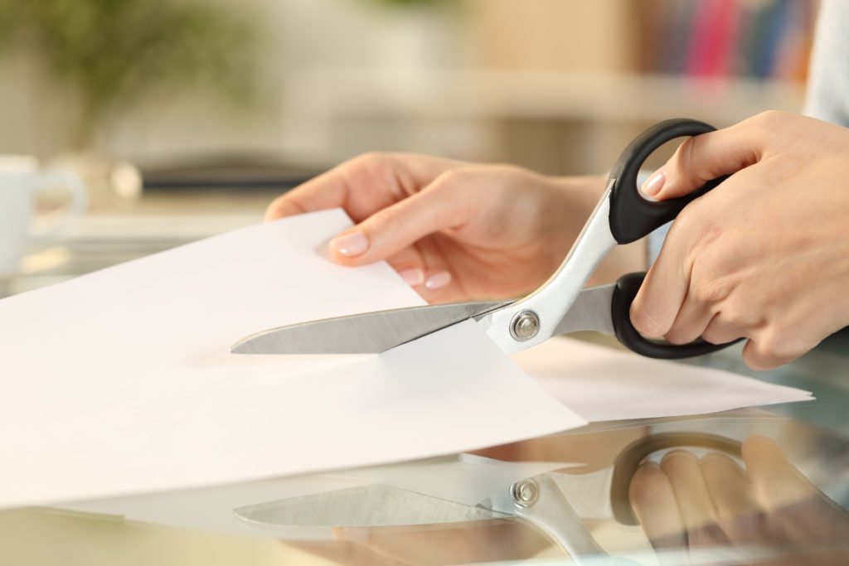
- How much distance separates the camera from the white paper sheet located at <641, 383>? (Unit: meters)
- 0.534 m
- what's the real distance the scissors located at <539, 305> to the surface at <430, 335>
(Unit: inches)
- 2.0 in
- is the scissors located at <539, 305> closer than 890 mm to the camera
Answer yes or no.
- yes
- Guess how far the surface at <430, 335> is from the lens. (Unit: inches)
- 19.8 in
